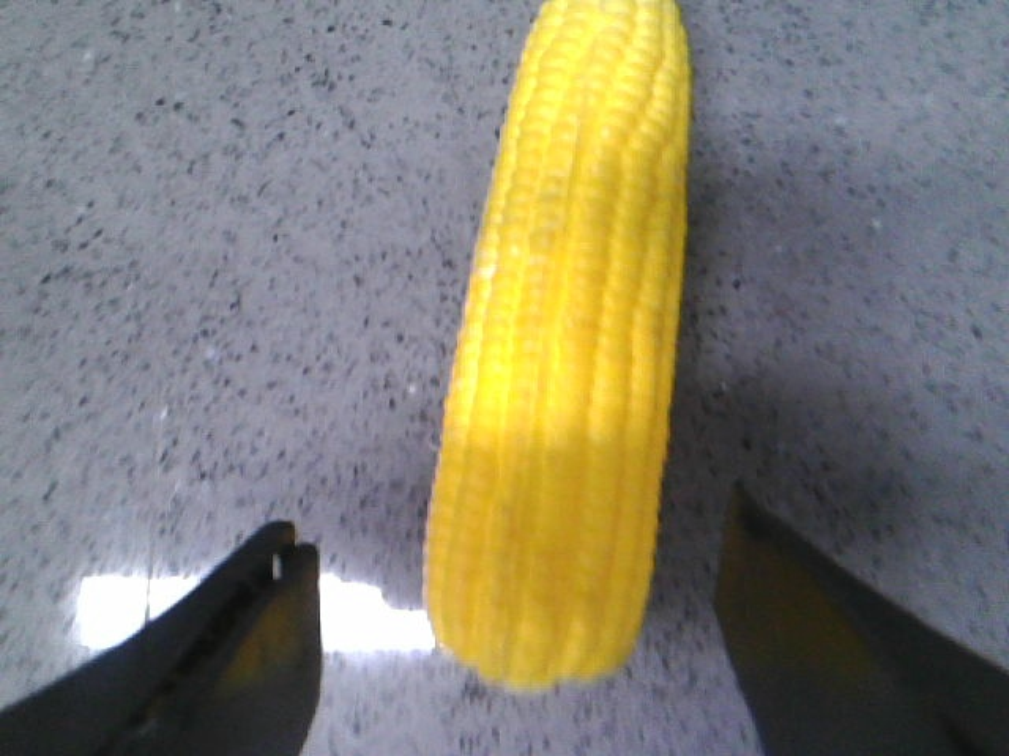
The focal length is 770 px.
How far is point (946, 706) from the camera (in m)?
0.066
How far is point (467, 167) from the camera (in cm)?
21.3
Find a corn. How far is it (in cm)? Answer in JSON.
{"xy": [555, 432], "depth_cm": 16.0}
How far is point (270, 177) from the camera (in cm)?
21.4
